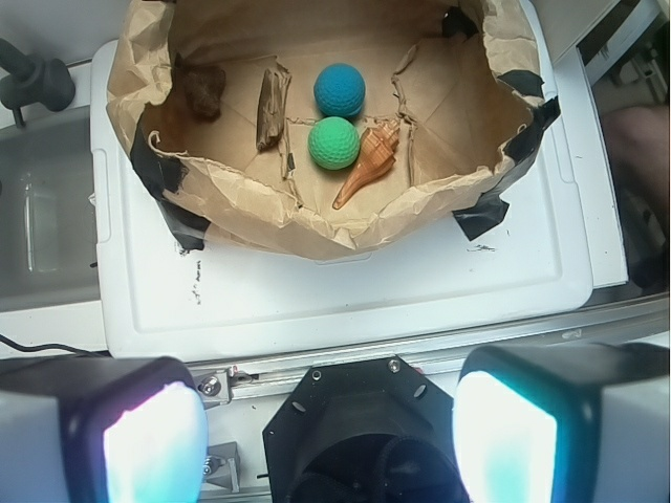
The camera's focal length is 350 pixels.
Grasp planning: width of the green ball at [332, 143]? Somewhere near 4 cm.
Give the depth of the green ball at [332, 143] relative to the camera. It's 26 cm away.
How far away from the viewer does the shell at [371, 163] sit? The camera is 27 cm from the shell at [371, 163].
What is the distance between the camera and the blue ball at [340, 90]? It's about 26 cm away.
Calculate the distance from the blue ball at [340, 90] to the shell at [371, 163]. Straight line: 6 cm.
